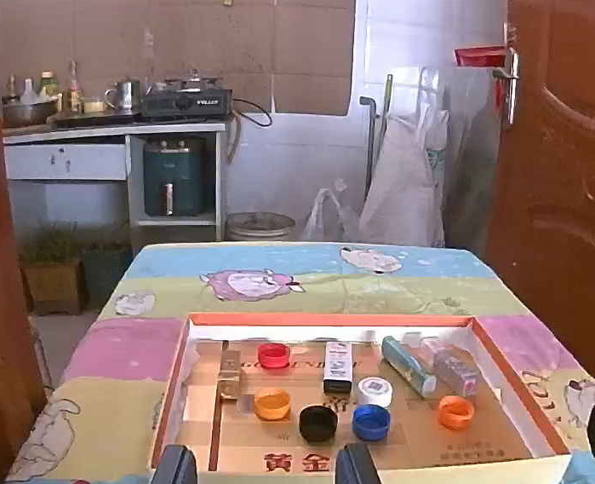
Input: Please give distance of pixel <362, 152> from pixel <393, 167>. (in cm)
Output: 59 cm.
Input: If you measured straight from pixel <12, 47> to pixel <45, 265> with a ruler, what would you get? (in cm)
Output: 109 cm.
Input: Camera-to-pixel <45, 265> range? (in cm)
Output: 193 cm.
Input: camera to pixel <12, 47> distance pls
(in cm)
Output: 208 cm.
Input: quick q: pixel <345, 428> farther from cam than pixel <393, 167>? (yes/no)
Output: No.
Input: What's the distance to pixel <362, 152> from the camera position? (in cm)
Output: 229 cm.
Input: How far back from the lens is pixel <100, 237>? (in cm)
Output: 207 cm.
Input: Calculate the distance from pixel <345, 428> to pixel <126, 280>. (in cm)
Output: 40 cm.
